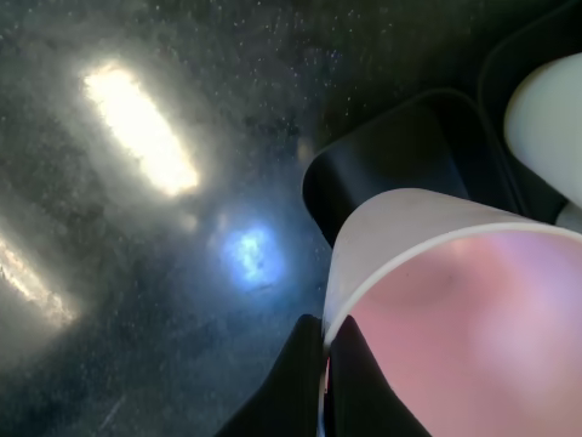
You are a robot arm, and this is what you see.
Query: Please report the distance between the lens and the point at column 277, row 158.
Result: ~21.8 centimeters
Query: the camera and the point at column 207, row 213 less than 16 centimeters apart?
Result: no
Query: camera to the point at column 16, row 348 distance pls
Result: ~24.9 centimeters
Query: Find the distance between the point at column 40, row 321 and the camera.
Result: ~24.4 centimeters
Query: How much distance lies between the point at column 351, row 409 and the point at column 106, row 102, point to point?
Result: ~19.8 centimeters
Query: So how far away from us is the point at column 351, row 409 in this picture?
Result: ~6.4 centimeters
